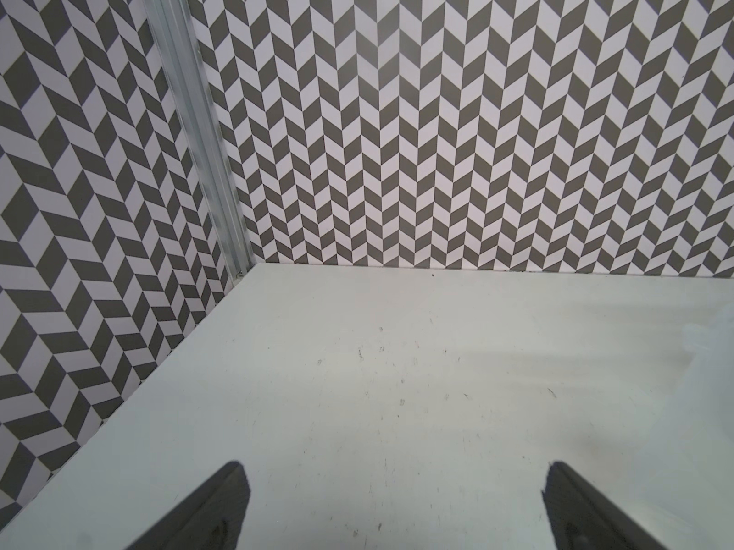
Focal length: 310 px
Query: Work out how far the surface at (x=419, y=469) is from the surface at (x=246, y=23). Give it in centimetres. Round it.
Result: Approx. 50 cm.
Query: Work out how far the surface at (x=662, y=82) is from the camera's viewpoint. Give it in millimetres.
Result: Approx. 360 mm.
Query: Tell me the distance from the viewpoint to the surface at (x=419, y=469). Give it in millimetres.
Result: Approx. 209 mm.
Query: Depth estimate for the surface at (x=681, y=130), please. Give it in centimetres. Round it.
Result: Approx. 37 cm.
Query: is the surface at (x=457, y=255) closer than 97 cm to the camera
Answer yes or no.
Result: Yes.
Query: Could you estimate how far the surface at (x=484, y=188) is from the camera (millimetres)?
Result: Approx. 441 mm.
